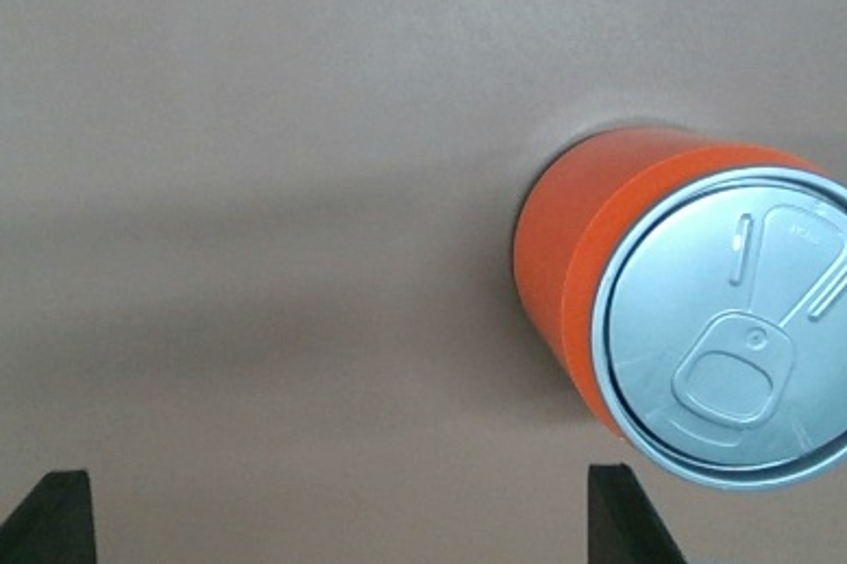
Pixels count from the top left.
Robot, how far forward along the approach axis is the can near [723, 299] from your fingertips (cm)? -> Still 24.8 centimeters.
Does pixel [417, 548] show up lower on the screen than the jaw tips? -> Yes.
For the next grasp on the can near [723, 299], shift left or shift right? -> Right, that's it.
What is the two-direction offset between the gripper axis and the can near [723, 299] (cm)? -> Go 17.4 centimeters right and 3.2 centimeters down.
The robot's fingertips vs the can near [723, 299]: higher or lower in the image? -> In the image, the robot's fingertips appear lower than the can near [723, 299].
